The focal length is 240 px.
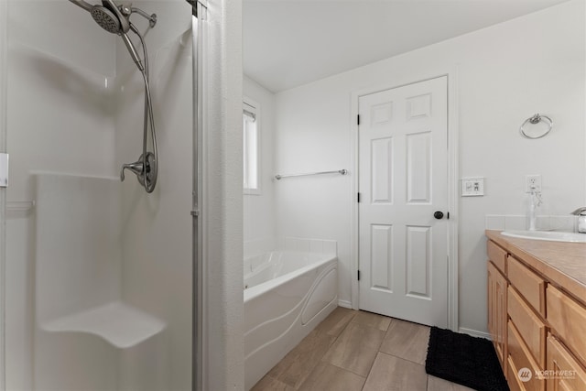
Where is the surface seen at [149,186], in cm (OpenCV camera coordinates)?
(-71, -5, 118)

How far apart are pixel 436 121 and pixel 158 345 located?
235 cm

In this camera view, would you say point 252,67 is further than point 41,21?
Yes

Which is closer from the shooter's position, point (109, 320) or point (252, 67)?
point (109, 320)

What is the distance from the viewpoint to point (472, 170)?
1.80 meters

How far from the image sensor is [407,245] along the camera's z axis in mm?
2039

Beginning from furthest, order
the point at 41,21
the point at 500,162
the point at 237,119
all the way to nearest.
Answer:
the point at 500,162 → the point at 41,21 → the point at 237,119

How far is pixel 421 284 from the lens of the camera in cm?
198

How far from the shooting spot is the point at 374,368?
4.80 ft

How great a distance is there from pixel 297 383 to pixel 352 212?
4.62ft

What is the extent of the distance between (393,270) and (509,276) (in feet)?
3.32

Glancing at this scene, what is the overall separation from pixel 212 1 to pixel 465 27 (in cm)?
188

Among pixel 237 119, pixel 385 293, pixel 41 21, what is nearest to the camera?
pixel 237 119

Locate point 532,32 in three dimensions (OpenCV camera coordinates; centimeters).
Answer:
(166, -113, 164)

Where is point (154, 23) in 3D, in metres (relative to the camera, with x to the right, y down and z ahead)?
(-0.67, -0.83, 1.15)

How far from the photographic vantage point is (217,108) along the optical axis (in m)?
0.90

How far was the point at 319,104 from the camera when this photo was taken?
2502 millimetres

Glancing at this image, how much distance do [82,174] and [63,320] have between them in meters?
0.79

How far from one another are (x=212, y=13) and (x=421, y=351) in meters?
2.24

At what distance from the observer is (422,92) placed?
198 cm

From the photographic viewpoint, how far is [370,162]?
221 centimetres

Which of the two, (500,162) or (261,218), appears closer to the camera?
(500,162)

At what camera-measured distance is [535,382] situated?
0.83 m
